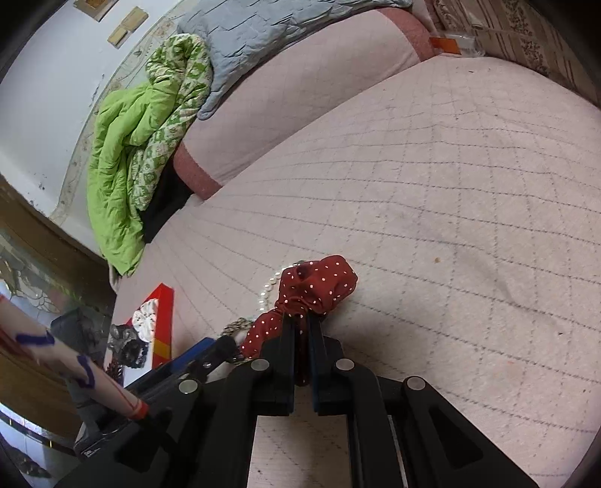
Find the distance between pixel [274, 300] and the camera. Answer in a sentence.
Measured from the camera, pixel [274, 300] is 23.5cm away.

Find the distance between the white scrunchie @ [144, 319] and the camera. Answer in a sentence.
Measured from the camera, the white scrunchie @ [144, 319] is 35.4cm away.

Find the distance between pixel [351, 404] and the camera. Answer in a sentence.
Measured from the camera, pixel [351, 404] is 6.2cm away.

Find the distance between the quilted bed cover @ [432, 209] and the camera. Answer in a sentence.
Measured from the camera, the quilted bed cover @ [432, 209] is 17.9cm away.

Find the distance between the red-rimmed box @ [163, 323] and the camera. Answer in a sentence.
Measured from the camera, the red-rimmed box @ [163, 323] is 32.3cm away.

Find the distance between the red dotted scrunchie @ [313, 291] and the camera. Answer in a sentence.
Measured from the camera, the red dotted scrunchie @ [313, 291] is 12.6cm away.

